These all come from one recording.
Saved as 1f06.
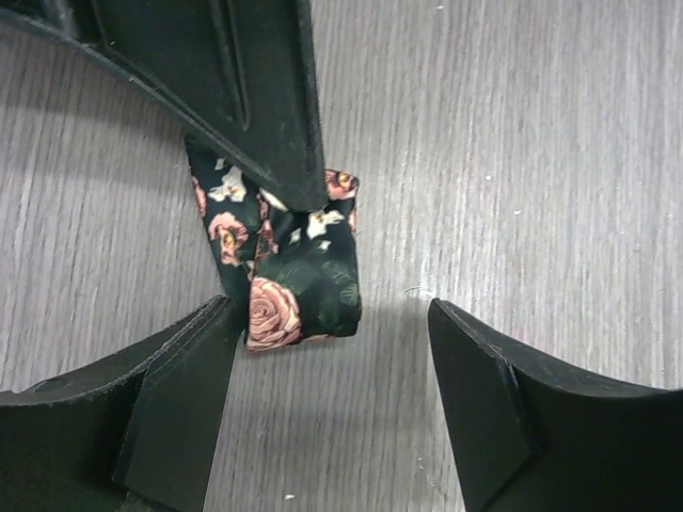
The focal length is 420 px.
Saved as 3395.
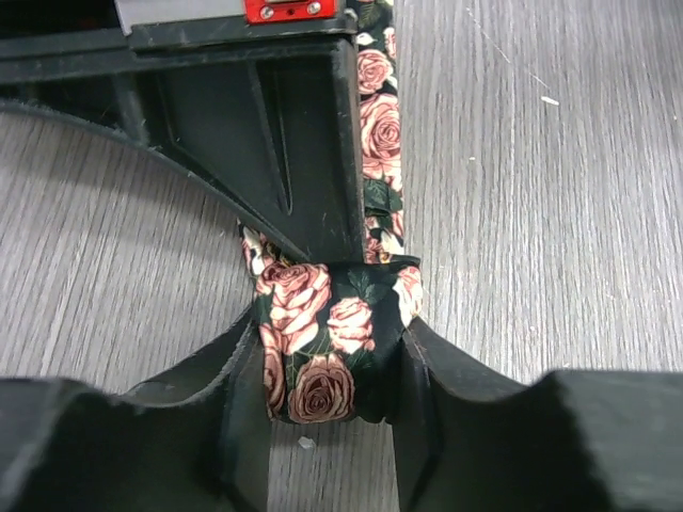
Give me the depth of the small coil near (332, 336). 4.5 in
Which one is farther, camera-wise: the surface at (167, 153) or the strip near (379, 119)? the strip near (379, 119)
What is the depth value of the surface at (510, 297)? 6.5 in
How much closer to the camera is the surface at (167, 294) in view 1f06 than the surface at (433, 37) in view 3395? 1.9 in
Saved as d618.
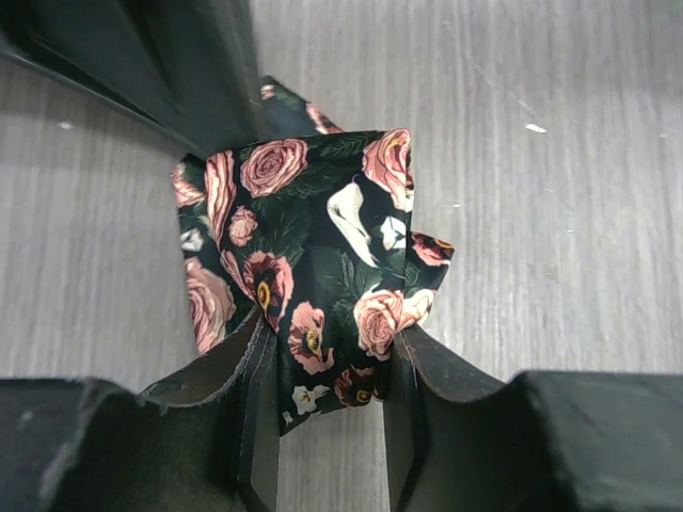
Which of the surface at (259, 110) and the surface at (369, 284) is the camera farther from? the surface at (259, 110)
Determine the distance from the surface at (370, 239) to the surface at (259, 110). 2.6 in
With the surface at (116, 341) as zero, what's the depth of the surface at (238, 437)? -3.1 in
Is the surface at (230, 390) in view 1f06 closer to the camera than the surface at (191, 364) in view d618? no
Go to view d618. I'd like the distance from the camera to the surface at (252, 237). 4.6 in
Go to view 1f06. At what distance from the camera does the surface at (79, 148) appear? 6.1 in
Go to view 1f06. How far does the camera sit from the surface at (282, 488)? 5.9 in
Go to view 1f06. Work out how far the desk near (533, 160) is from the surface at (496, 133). 0.7 in
